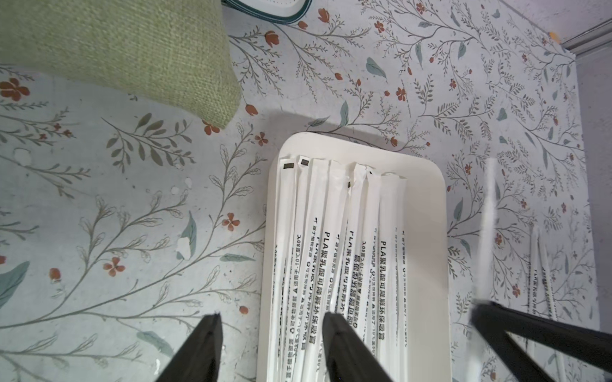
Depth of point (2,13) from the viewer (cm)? Looks like 8.1 cm.
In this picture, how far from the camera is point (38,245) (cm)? Looks like 12.9 cm.
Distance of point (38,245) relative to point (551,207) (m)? Looks like 0.660 m.
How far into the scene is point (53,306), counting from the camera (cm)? Roughly 12.9 cm.
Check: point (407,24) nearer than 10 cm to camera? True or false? False
